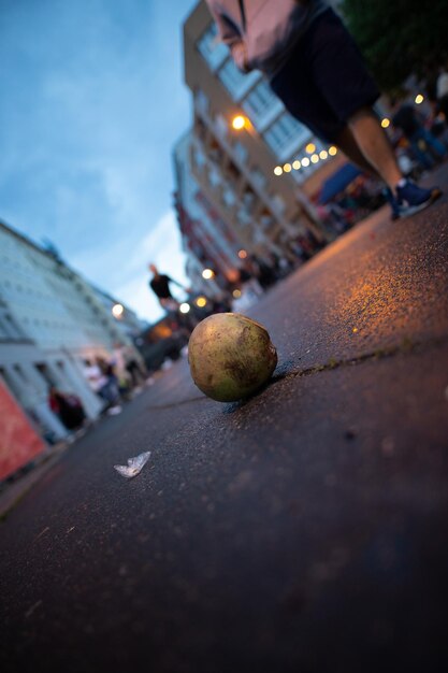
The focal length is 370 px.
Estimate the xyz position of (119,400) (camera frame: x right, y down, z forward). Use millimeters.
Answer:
(-5001, 3068, 17625)

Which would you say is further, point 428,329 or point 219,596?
point 428,329

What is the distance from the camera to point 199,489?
130cm

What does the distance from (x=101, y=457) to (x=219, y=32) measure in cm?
464

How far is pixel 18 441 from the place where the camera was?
1108 cm

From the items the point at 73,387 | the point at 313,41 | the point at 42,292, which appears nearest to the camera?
the point at 313,41

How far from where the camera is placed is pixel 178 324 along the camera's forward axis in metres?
17.1

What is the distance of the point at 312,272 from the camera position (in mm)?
7820

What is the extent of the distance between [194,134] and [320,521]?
4421 centimetres

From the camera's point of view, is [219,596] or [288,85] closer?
[219,596]

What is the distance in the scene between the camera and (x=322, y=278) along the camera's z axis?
16.1 ft

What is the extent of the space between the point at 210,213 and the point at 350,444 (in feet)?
173

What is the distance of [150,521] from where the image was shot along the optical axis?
1319mm

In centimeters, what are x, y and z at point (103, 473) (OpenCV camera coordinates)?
(-95, 108, 291)

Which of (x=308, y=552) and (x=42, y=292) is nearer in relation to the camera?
(x=308, y=552)

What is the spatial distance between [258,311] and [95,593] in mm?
7598

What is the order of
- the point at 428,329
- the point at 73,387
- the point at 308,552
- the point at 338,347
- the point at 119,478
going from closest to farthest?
the point at 308,552 → the point at 428,329 → the point at 338,347 → the point at 119,478 → the point at 73,387

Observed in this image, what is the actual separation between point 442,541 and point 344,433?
0.42 m

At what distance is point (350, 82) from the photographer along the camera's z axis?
10.3 feet

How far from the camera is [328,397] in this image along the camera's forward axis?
4.28ft

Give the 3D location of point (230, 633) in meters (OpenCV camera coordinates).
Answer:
(0.01, 0.55, 0.68)

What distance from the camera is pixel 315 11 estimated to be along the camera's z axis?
3.17m

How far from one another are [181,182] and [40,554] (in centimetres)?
6266
